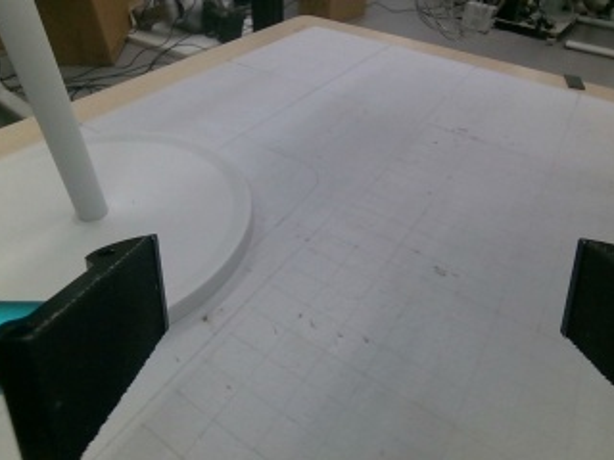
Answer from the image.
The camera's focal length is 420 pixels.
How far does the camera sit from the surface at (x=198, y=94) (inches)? Roughly 17.6 inches.
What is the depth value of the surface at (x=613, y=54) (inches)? The depth is 99.1 inches.
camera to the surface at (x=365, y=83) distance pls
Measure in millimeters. I'd say 487 millimeters.
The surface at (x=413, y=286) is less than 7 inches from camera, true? No.
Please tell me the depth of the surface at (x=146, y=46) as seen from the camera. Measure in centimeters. 223.2 centimeters or so.
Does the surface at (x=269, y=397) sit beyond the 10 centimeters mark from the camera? Yes.
